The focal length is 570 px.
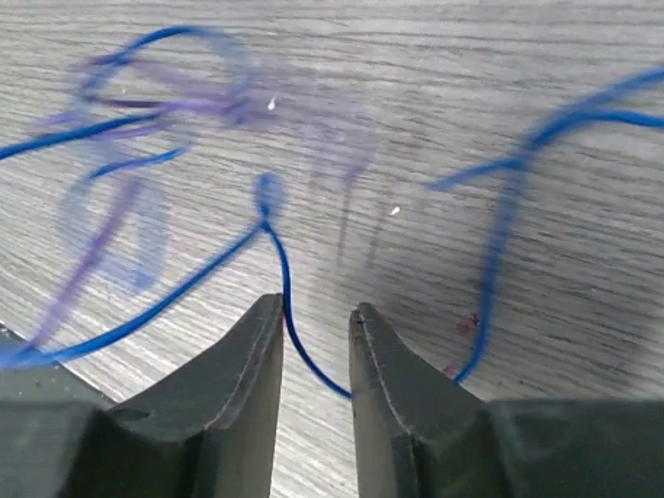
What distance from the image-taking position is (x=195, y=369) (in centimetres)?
9.6

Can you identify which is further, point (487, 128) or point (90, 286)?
point (90, 286)

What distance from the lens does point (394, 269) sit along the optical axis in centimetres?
14.7

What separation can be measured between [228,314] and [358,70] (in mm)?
88

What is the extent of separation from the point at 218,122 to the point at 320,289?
0.062 m

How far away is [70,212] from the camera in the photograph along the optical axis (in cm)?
23.1

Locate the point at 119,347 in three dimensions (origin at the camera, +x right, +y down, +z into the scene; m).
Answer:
(-0.084, 0.039, 0.225)

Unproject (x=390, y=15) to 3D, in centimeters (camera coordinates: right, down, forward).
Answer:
(1.4, -5.7, 13.8)

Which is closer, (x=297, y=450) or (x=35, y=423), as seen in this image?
(x=35, y=423)

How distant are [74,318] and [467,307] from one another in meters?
0.178

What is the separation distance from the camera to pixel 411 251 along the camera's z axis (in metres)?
0.144

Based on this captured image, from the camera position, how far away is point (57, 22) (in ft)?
0.718

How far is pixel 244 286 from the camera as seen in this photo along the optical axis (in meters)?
0.179

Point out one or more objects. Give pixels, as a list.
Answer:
- blue cable (288,282)
- purple strand (93,251)

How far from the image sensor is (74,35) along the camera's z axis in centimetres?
21.3

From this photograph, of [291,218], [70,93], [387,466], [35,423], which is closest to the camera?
[35,423]

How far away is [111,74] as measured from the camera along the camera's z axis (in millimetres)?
204

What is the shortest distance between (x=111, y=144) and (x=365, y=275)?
0.117 metres
